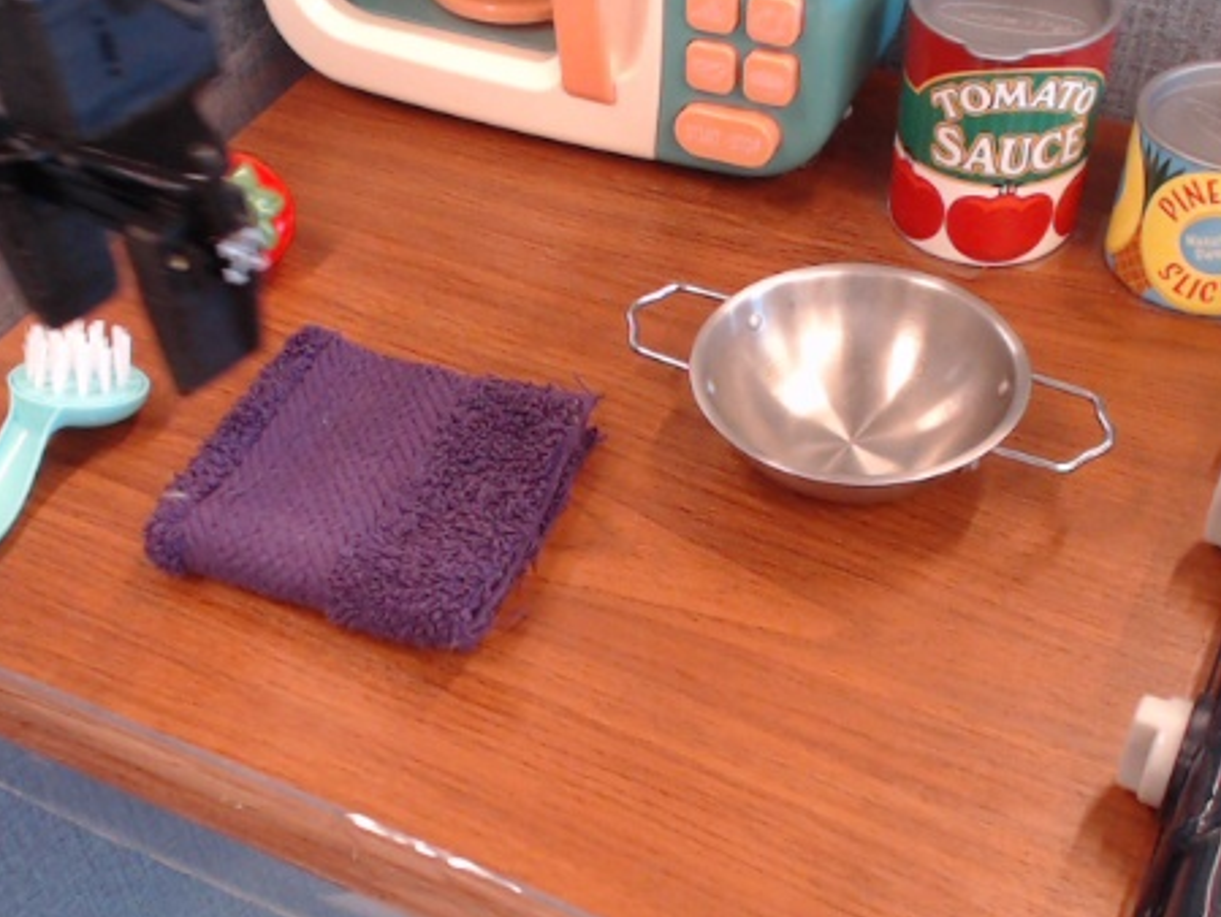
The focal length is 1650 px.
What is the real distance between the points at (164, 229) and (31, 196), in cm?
6.8
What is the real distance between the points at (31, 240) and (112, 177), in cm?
3.9
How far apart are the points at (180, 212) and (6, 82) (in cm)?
5.1
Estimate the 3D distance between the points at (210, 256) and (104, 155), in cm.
3.2
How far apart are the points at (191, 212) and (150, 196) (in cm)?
2.3
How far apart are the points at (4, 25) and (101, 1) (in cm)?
2.2
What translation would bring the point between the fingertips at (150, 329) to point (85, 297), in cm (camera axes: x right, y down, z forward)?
-2.1, -1.0, 1.3
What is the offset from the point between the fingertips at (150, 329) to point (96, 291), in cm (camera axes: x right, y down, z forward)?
-1.9, -1.2, 1.5
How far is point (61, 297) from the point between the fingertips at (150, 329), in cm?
2.8
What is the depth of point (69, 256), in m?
0.434
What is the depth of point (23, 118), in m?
0.382
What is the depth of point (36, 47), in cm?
35.9
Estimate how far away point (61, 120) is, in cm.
37.1
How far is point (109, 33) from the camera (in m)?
0.370
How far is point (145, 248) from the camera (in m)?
0.374
